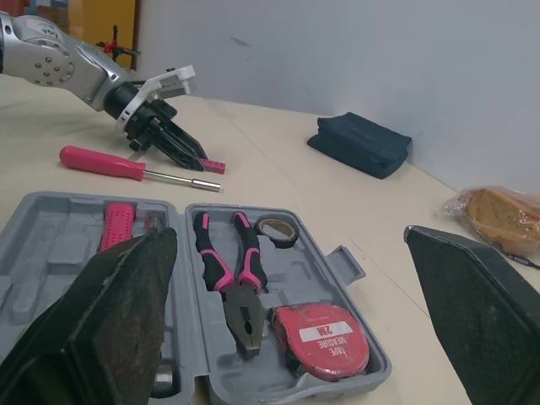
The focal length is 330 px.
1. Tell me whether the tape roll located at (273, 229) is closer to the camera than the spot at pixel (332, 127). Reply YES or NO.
YES.
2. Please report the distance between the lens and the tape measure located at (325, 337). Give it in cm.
Estimated at 22.0 centimetres.
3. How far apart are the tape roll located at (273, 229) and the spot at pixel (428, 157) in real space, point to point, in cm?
Just about 55.8 centimetres.
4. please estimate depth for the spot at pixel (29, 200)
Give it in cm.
It's roughly 25.8 centimetres from the lens.
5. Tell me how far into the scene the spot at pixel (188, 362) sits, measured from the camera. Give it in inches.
Estimated at 7.2 inches.
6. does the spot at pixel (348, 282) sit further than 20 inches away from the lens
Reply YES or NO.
NO.
